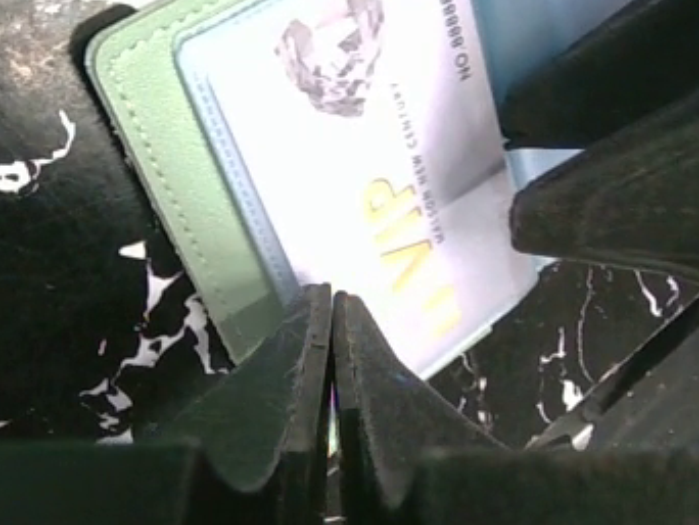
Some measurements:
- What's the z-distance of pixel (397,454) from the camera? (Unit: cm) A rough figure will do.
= 8
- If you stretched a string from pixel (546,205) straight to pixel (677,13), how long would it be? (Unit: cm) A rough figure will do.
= 5
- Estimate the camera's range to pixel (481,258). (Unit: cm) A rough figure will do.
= 18
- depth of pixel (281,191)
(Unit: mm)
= 144
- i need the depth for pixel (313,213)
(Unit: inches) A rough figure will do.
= 6
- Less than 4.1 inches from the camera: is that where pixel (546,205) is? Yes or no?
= No
